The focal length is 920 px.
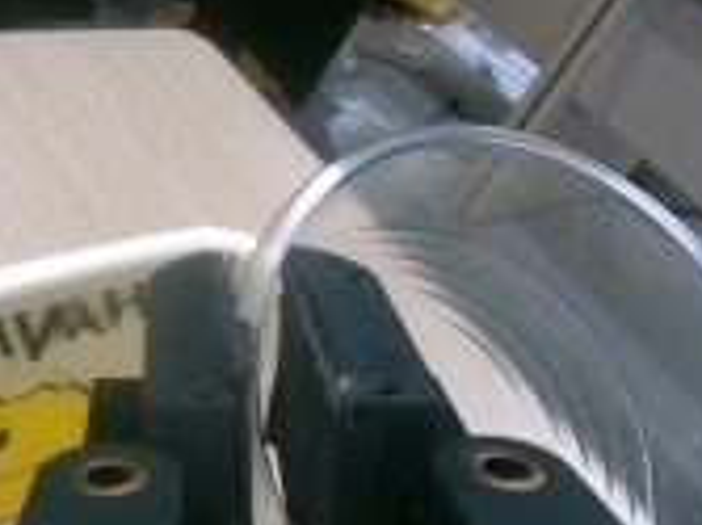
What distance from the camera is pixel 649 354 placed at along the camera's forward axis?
0.182 m

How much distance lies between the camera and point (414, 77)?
6.958 ft

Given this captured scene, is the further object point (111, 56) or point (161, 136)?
point (111, 56)

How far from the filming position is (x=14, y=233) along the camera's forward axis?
0.405 metres

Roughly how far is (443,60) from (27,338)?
200.1 centimetres

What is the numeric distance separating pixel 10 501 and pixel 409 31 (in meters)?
2.041

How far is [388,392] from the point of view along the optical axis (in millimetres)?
83

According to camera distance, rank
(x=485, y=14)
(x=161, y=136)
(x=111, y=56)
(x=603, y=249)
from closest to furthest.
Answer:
(x=603, y=249) < (x=161, y=136) < (x=111, y=56) < (x=485, y=14)

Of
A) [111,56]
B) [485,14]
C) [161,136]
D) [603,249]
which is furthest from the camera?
[485,14]

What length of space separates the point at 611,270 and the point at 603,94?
59.97 inches

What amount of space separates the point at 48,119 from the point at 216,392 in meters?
0.427

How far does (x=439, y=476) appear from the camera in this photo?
7.4 centimetres

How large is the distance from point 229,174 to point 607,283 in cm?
35.3

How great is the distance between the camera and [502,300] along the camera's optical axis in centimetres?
19.3

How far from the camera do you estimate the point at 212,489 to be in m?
0.079

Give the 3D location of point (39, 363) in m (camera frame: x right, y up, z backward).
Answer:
(-0.079, -0.026, -0.223)

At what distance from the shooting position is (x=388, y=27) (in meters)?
2.199

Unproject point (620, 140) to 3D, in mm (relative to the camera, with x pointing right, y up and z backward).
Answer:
(475, 222, -1785)

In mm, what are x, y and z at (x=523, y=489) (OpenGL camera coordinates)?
(13, -17, -73)

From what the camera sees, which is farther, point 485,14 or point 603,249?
point 485,14

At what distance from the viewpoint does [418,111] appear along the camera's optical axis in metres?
2.014

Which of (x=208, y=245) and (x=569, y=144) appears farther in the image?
(x=569, y=144)

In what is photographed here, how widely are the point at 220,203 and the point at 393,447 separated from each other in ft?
1.376
